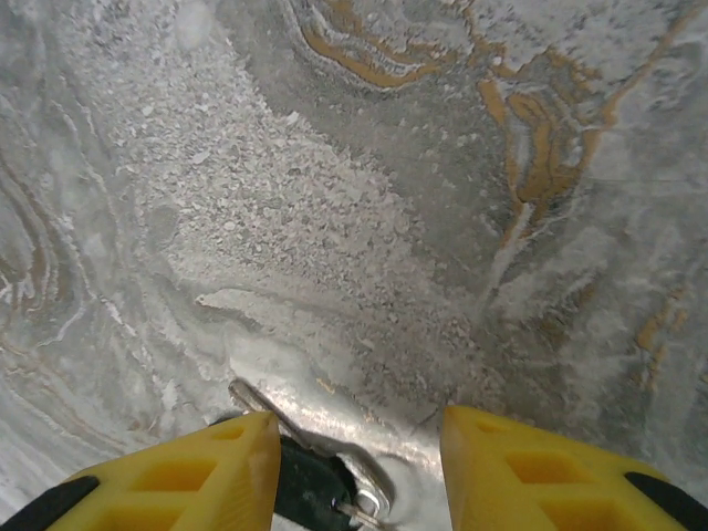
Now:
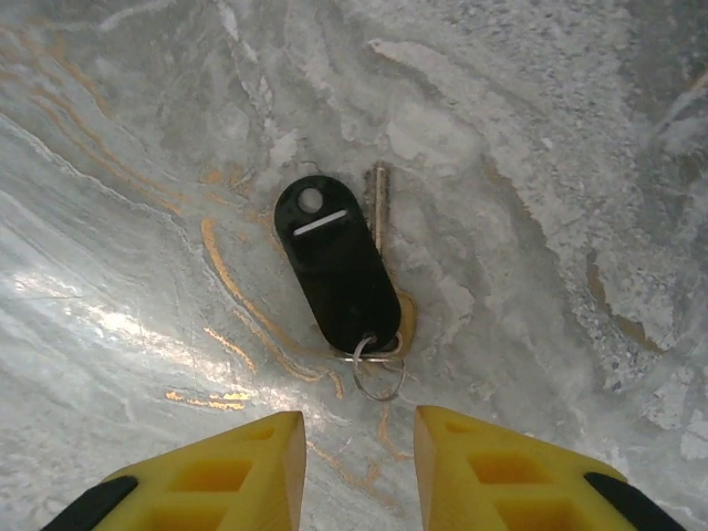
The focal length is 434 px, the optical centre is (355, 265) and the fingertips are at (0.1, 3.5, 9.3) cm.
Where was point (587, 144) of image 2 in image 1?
[410, 334]
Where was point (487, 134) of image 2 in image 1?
[309, 349]
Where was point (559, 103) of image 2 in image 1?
[363, 302]
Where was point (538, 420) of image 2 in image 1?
out of view
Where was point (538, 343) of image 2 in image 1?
out of view
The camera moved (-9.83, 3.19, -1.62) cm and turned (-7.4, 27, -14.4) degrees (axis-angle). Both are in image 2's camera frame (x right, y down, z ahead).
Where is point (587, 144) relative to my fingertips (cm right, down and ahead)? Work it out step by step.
Same point in image 1: (410, 334)
Lens distortion: small
Corrected for the turn = (410, 334) rotated by (7.4, -27, 14.4) degrees = (188, 264)
Parallax in x = 188 − 587 = -399 px
Pixels from centre = 188 − 355 = -167 px
Depth = (focal length × move right − pixels from centre × move ahead) ÷ parallax = (434 × (-9.83) − (-167) × (-1.62)) ÷ (-399) = (-4266.22 − 270.54) ÷ (-399) = -4536.76 ÷ (-399) = 11.4 cm
Right of the camera = (x − centre x) × depth ÷ focal length = (587 − 355) × 11.4 ÷ 434 = 6.1 cm
Down from the camera = (y − centre y) × depth ÷ focal length = (144 − 265) × 11.4 ÷ 434 = -3.2 cm
From the fingertips = (right, down, depth) − fingertips = (6.1, -3.2, 11.4) − (0.1, 3.5, 9.3) = (6.0, -6.7, 2.1) cm
Would closing now pinch that exact spot? no
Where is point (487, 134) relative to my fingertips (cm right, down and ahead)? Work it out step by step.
Same point in image 1: (309, 349)
Lens distortion: small
Corrected for the turn = (309, 349) rotated by (7.4, -27, 14.4) degrees = (60, 256)
Parallax in x = 60 − 487 = -427 px
Pixels from centre = 60 − 355 = -295 px
Depth = (focal length × move right − pixels from centre × move ahead) ÷ parallax = (434 × (-9.83) − (-295) × (-1.62)) ÷ (-427) = (-4266.22 − 477.9) ÷ (-427) = -4744.12 ÷ (-427) = 11.1 cm
Right of the camera = (x − centre x) × depth ÷ focal length = (487 − 355) × 11.1 ÷ 434 = 3.4 cm
Down from the camera = (y − centre y) × depth ÷ focal length = (134 − 265) × 11.1 ÷ 434 = -3.4 cm
From the fingertips = (right, down, depth) − fingertips = (3.4, -3.4, 11.1) − (0.1, 3.5, 9.3) = (3.3, -6.9, 1.8) cm
Would closing now pinch that exact spot? no
